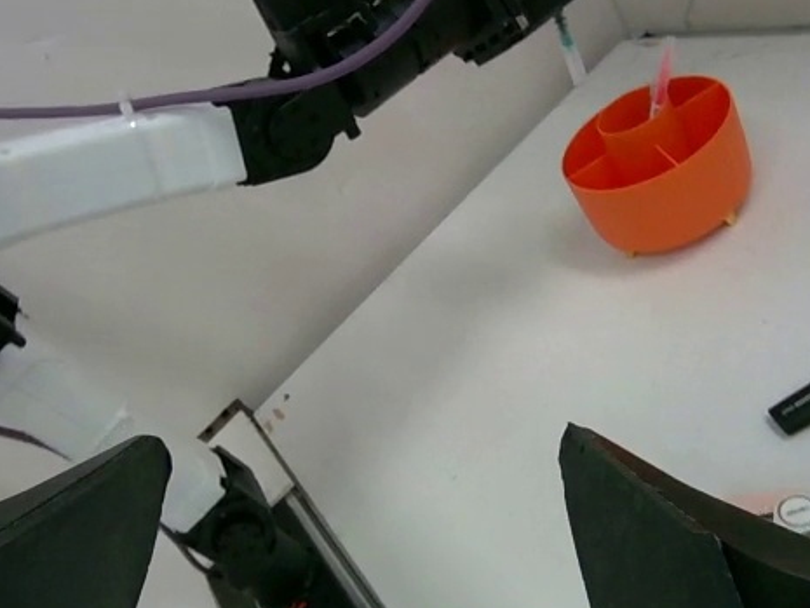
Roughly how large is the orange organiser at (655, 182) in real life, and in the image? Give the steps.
Actual size ≈ 14.1 cm
Edges: (632, 93), (688, 243)
Size in the image = sqrt((688 - 632)^2 + (243 - 93)^2) = 160 px
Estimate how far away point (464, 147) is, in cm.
90.9
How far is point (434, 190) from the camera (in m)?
0.91
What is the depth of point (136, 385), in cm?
83.2
